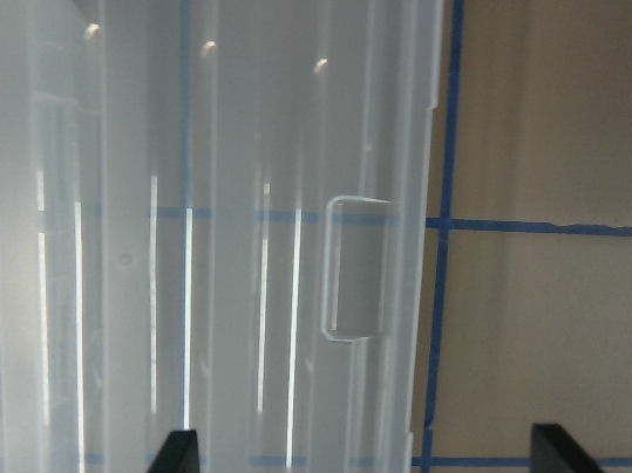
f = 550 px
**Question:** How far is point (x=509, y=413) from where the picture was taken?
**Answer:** 21.1 inches.

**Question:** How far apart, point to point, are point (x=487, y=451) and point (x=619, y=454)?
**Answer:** 5.5 inches.

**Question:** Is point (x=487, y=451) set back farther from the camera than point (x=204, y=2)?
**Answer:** Yep.

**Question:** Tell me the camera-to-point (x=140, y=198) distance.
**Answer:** 19.2 inches.

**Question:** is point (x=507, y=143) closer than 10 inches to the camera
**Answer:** Nope.

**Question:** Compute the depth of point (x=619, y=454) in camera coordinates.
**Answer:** 21.7 inches.

